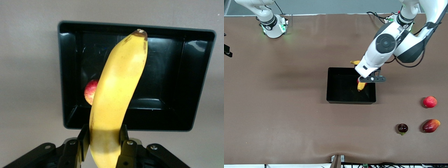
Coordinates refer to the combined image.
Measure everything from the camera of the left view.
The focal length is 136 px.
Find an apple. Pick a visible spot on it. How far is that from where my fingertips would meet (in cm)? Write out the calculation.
Where the fingertips would meet: at (104, 136), depth ≈ 16.4 cm
Apple: at (91, 91), depth ≈ 33.7 cm
Ahead = object depth − fingertip depth = 33.7 − 16.4 = 17.3 cm
Right of the fingertips ≈ -4.2 cm
Down from the fingertips ≈ -4.6 cm
Straight-line distance = √(ahead² + right² + down²) = √(17.3² + (-4.2)² + (-4.6)²) = 18.4 cm
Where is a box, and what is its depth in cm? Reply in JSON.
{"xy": [201, 76], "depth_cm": 31.2}
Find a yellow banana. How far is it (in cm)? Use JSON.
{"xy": [119, 87], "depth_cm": 12.1}
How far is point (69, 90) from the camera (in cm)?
34.1
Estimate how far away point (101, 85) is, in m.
0.126
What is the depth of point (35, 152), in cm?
10.2
